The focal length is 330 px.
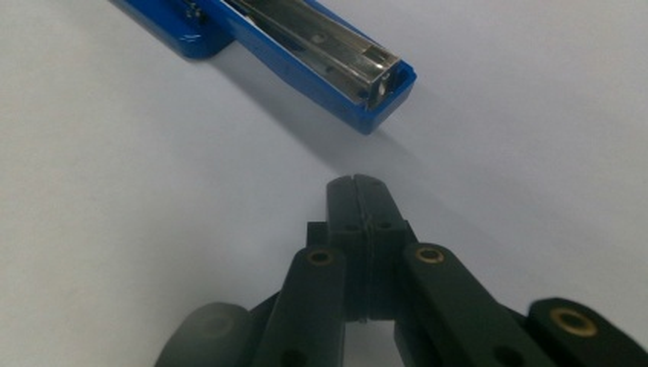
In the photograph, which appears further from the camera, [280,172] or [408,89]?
[280,172]

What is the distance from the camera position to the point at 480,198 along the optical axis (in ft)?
0.402

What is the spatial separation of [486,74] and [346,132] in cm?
6.7

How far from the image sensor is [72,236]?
0.384 feet

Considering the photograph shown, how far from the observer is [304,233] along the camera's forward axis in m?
0.118

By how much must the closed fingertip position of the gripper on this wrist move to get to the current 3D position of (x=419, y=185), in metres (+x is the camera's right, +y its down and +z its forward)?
(0.027, -0.006, 0.011)

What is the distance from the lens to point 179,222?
0.390ft

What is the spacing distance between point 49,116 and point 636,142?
0.234 metres

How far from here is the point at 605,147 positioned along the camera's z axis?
0.129 metres

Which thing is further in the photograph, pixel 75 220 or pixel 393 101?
pixel 75 220

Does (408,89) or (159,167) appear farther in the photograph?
(159,167)

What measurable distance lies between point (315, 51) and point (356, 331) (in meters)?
0.089

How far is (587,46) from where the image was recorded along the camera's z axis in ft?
0.479

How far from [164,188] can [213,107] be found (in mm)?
38

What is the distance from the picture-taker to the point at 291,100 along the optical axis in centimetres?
13.6

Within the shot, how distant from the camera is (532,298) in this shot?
110 millimetres

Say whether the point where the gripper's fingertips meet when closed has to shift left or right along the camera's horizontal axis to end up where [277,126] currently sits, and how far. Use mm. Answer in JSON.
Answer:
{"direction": "left", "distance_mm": 27}

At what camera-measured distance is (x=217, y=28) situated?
0.137 metres

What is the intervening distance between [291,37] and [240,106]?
4.1 cm

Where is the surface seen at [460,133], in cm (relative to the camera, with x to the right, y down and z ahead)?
(5.4, -2.0, 13.1)

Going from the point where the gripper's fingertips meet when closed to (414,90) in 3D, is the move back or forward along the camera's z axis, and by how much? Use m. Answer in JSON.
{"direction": "forward", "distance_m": 0.026}

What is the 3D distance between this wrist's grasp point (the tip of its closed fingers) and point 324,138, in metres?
0.031

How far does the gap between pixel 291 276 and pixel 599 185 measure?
0.415 ft

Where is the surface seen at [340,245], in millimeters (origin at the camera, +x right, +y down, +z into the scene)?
(4, 14, 76)

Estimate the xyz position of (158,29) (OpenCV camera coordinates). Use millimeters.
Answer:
(-71, -66, 141)
